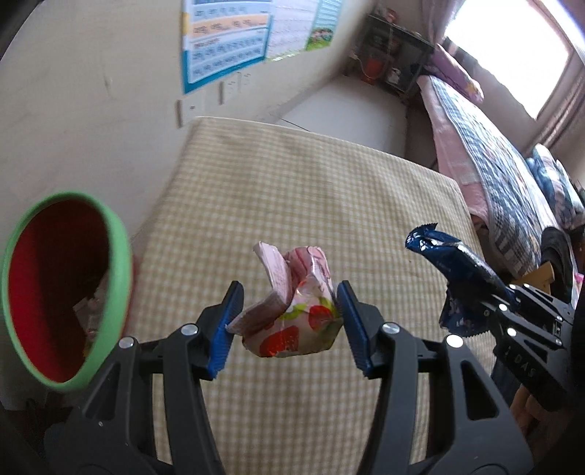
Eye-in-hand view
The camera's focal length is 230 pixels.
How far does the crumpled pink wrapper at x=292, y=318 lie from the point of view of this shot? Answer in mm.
Somewhere near 99 millimetres.
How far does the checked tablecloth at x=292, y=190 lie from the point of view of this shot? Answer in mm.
Somewhere near 282 millimetres.
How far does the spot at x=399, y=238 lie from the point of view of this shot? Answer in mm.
Somewhere near 282 millimetres.
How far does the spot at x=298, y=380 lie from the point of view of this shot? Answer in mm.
Somewhere near 174 millimetres.
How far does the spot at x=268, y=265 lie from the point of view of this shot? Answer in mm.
Somewhere near 102 millimetres.
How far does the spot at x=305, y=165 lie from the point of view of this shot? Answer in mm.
Somewhere near 310 millimetres.
